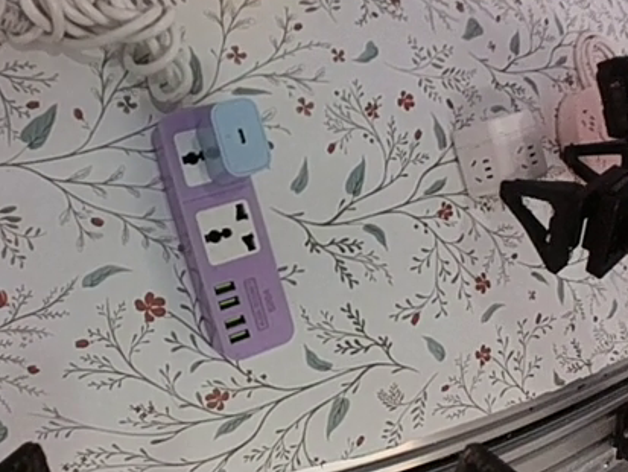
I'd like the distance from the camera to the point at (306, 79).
37.5 cm
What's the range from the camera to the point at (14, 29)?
27.7 cm
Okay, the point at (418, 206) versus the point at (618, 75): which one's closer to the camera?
The point at (618, 75)
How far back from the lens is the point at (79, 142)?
30.3 cm
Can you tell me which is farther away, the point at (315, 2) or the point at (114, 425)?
The point at (315, 2)
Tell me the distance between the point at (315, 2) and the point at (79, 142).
21.3 cm
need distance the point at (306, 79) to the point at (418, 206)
13.4 cm
